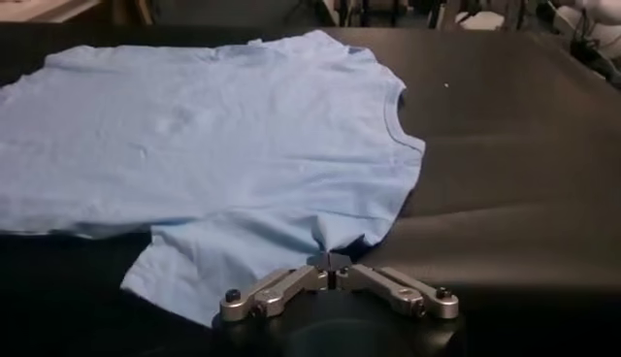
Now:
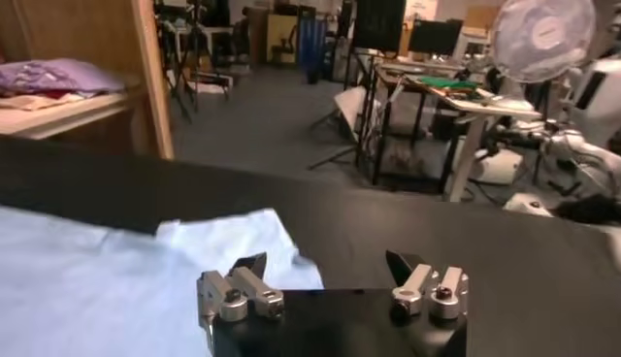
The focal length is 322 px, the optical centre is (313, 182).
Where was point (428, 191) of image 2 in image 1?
hidden
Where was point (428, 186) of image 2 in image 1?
hidden
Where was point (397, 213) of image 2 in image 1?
[395, 40]
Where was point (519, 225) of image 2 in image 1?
[494, 39]
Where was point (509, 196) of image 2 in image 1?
hidden
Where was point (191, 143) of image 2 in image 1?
hidden
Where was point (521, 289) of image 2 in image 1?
[493, 73]
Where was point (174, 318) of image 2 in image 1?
[250, 109]
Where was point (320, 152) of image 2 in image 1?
hidden
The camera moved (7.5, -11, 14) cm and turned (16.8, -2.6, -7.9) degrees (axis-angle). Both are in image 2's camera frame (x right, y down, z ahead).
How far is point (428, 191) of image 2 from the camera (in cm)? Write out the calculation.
In image 1: hidden, so can't triangulate
Depth by eye ≈ 233.1 cm
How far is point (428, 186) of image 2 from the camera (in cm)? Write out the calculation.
In image 1: hidden, so can't triangulate
Depth by eye ≈ 242.4 cm
